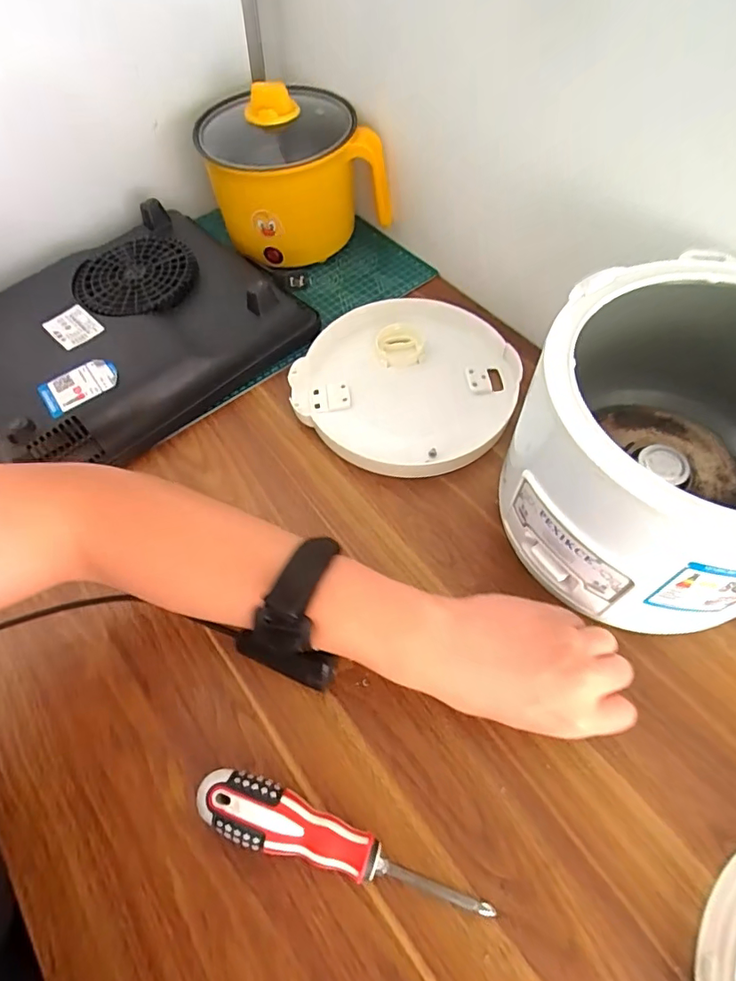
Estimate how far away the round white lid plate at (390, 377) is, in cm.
49.8
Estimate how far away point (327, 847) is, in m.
0.291
